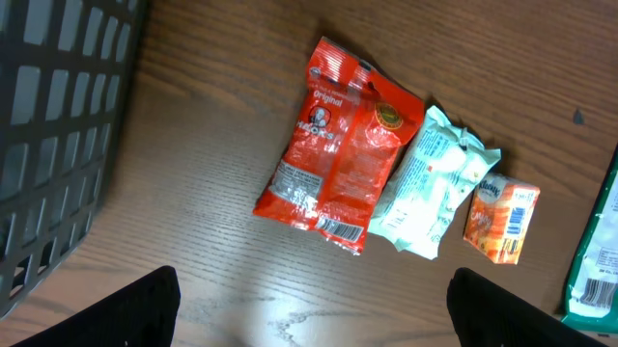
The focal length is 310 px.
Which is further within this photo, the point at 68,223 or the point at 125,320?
the point at 68,223

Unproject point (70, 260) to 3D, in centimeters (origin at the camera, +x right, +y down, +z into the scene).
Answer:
(-23.4, 8.4, 30.1)

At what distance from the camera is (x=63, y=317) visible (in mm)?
313

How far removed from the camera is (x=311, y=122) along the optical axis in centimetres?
25.7

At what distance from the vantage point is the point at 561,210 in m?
0.331

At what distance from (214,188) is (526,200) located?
10.95 inches

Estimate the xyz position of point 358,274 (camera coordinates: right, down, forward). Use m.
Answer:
(0.050, 0.105, 0.329)

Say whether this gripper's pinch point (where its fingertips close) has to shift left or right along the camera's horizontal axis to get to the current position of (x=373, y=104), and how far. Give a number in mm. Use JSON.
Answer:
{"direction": "right", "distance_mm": 53}

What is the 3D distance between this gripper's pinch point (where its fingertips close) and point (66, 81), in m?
0.165

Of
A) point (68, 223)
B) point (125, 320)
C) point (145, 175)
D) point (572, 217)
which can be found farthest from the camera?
point (572, 217)

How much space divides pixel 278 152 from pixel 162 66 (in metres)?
0.124

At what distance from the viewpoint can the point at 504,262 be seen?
28.1 centimetres

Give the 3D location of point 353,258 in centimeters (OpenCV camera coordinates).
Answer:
(4.4, 8.8, 32.4)

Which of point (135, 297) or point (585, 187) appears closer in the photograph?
point (135, 297)

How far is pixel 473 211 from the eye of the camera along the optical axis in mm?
311

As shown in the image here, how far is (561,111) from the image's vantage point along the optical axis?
1.007 ft

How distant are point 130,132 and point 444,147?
0.281 meters

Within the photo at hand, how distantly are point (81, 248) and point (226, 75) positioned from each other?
0.217 metres

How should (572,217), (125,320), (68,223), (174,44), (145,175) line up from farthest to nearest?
(572,217), (145,175), (174,44), (68,223), (125,320)

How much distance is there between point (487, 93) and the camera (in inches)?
11.69

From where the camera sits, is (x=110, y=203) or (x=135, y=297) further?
(x=110, y=203)

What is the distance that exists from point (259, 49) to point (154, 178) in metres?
0.152

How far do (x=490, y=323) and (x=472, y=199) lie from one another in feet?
0.883

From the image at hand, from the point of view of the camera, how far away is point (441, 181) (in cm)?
28.5

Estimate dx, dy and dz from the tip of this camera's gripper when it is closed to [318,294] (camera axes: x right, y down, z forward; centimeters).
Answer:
(0.9, 9.3, 23.5)

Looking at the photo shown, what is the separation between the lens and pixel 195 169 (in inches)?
11.46

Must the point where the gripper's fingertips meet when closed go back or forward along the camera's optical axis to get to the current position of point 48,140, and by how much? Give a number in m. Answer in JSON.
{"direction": "forward", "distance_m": 0.067}
